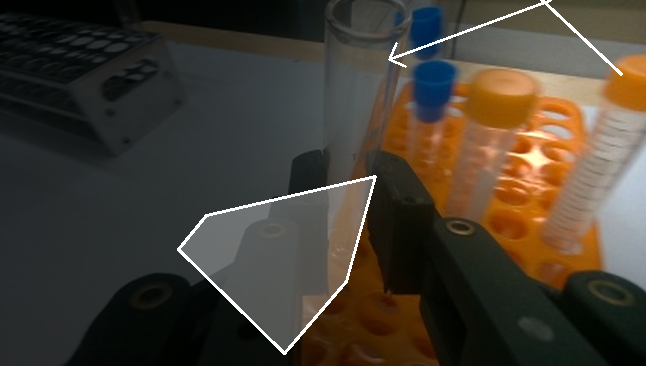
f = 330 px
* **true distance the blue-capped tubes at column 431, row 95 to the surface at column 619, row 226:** 0.194 m.
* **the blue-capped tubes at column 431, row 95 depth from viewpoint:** 0.119 m.
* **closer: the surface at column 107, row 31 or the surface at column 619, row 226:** The surface at column 619, row 226.
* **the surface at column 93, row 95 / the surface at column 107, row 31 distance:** 0.098 m.
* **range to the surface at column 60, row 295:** 0.207 m.
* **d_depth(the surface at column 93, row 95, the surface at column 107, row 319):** 0.217 m.
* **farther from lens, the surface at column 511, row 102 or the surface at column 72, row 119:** The surface at column 72, row 119.
